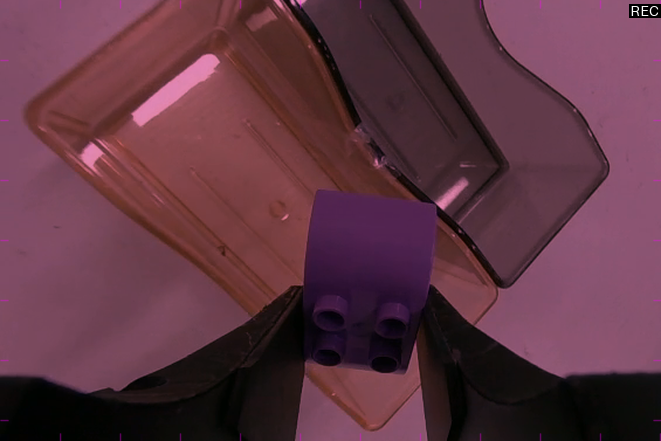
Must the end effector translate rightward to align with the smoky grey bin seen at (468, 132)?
yes

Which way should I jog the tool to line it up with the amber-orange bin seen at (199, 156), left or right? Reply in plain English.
The amber-orange bin seen at (199, 156)? left.

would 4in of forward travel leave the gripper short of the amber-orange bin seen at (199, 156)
no

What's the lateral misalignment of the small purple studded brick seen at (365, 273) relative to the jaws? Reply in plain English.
That's 0.1in to the right.

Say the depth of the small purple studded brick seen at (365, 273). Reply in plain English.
Around 4.5in.

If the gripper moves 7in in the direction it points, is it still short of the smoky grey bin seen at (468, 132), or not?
no

